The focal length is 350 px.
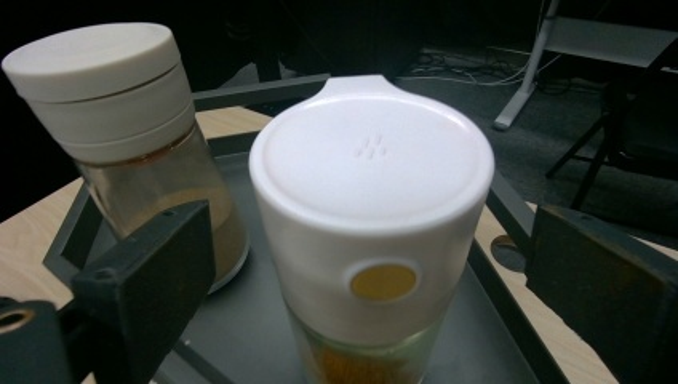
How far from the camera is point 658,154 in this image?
934 mm

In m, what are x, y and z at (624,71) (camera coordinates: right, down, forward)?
(1.733, -0.730, 2.091)

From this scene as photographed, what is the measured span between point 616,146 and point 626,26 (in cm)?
126.2

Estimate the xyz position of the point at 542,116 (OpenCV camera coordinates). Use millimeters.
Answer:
(1207, -447, 2041)

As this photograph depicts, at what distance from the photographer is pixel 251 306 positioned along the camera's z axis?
0.21 m

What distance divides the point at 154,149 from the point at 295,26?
1.52m

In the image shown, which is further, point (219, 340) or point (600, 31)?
point (600, 31)

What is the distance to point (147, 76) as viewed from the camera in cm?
13.0

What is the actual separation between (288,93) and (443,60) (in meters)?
2.57

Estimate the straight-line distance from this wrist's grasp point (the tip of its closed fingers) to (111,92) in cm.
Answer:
10.0

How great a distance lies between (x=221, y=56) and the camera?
1.31 meters

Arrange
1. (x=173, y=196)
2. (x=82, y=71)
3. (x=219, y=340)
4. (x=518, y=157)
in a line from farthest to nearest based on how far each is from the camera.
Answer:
(x=518, y=157)
(x=219, y=340)
(x=173, y=196)
(x=82, y=71)

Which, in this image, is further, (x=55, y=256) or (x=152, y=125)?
(x=55, y=256)

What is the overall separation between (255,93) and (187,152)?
5.92 inches

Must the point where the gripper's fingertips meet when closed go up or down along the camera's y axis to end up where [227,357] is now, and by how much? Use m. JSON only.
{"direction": "down", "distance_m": 0.083}

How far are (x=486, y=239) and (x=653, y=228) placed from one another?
1476mm

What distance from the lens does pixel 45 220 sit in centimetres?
41.2

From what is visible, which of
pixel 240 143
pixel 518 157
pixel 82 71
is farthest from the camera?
pixel 518 157

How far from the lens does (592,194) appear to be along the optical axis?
152.6 centimetres

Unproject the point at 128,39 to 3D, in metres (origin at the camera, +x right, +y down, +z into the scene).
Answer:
(-0.083, -0.060, 0.136)

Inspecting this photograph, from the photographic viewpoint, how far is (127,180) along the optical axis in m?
0.14

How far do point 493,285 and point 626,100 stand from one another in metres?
1.00

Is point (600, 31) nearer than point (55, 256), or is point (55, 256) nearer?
point (55, 256)

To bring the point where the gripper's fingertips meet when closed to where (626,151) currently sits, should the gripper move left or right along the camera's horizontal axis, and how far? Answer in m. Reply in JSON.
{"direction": "right", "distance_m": 0.792}

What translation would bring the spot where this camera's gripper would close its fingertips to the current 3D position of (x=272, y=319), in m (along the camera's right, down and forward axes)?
(-0.047, 0.067, 0.089)

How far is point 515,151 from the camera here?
1.80 m

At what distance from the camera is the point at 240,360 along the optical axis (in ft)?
0.61
